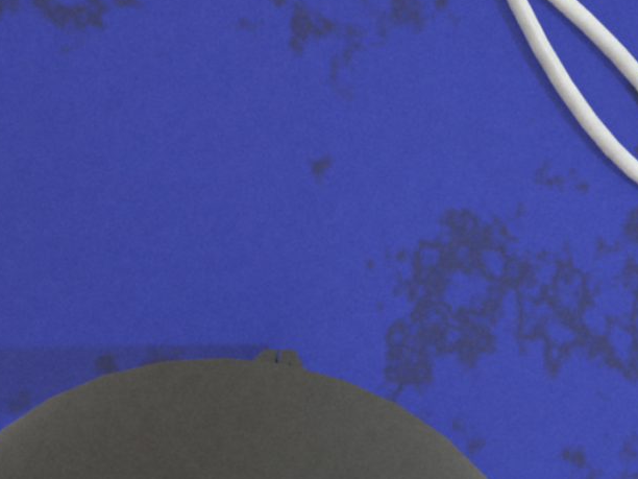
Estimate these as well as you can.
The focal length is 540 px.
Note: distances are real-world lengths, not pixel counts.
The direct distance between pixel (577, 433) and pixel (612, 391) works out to 2 centimetres.
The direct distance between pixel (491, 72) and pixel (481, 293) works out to 7 centimetres.
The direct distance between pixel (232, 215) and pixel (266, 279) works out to 2 centimetres.
